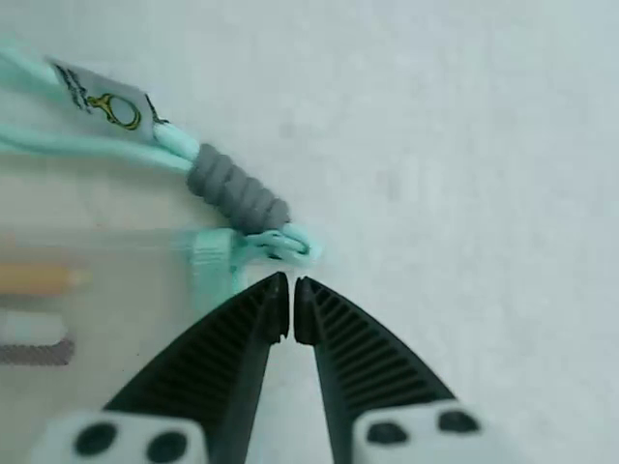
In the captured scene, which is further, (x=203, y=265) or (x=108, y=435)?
(x=203, y=265)

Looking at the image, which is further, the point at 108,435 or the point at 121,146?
the point at 121,146

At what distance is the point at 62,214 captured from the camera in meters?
0.164

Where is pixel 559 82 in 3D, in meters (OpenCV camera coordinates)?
(0.093, -0.058, 0.169)

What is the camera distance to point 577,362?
18.9cm

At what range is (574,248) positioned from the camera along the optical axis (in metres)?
0.181

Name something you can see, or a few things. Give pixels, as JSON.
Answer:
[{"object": "grey-wrapped pull cord", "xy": [237, 191]}]

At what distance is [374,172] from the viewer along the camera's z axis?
17.1cm

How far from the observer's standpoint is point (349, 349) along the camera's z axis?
10.1cm

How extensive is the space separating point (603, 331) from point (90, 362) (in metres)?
0.214

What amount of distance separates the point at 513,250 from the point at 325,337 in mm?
107

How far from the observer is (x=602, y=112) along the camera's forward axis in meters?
0.173

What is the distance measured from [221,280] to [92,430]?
86 mm

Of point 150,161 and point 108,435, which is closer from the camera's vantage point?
point 108,435

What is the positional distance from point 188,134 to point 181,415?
102 millimetres

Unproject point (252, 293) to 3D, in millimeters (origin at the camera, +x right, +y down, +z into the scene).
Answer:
(-19, 18, 125)

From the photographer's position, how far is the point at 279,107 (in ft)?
0.538

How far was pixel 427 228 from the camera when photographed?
0.177 meters
